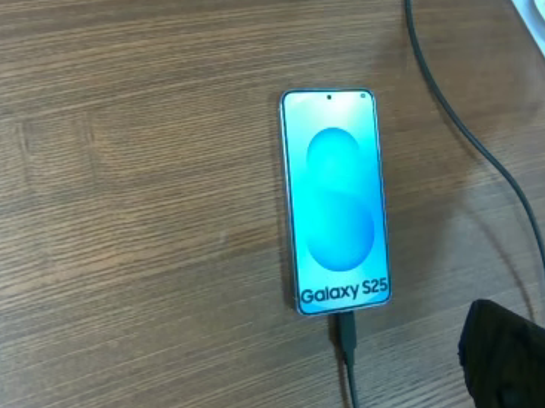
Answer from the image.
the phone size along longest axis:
0.146 m.
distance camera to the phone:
0.324 m.
